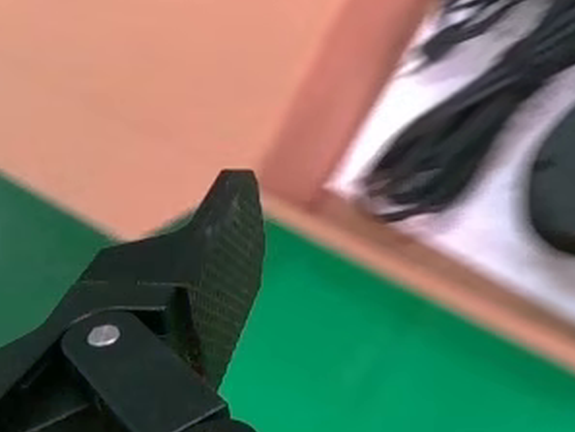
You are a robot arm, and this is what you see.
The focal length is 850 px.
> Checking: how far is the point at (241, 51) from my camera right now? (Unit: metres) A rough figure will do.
0.39 metres.
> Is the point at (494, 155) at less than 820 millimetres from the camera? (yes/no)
Yes.
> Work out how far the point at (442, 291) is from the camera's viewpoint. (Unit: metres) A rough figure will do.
0.34 metres.
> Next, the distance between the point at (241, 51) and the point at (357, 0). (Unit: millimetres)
58 millimetres.
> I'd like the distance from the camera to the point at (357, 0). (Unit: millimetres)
368 millimetres.
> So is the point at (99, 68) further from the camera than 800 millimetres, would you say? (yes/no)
No.
